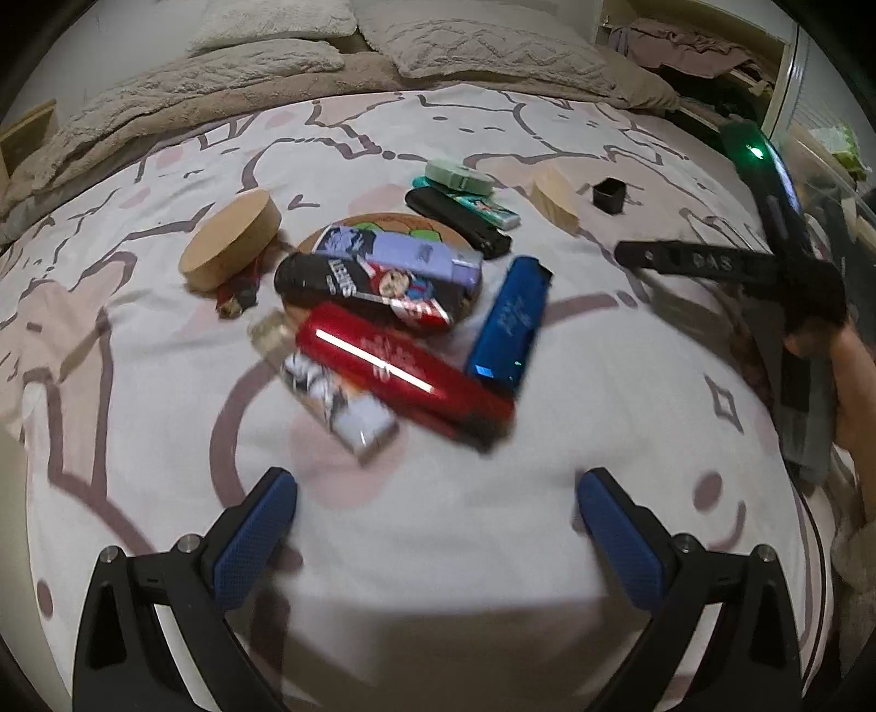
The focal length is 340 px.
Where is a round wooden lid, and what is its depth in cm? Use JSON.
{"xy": [235, 236], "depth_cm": 13.3}
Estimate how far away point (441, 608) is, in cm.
8.0
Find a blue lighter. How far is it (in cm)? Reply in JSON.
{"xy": [500, 354], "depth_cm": 12.4}
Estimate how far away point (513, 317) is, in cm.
13.4
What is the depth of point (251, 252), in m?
0.142
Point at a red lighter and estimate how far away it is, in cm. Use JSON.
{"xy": [381, 362], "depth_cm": 11.1}
